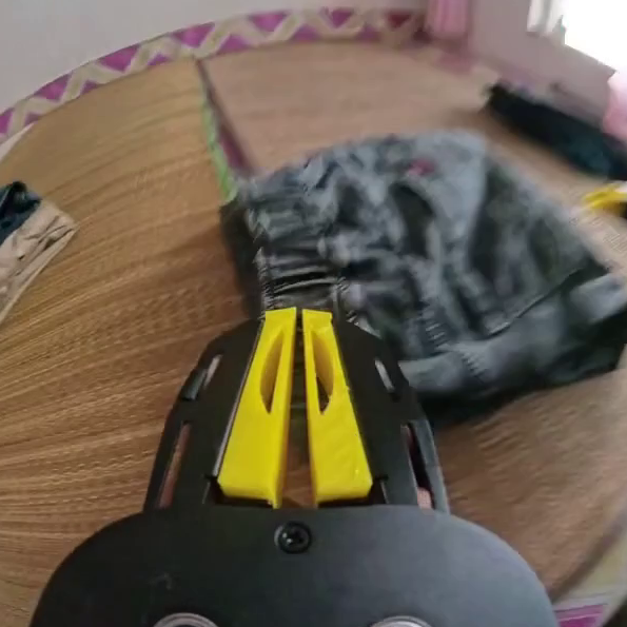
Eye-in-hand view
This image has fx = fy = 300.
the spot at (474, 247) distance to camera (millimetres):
292
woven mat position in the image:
(87, 386)
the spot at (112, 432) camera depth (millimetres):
217
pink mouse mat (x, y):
Not visible
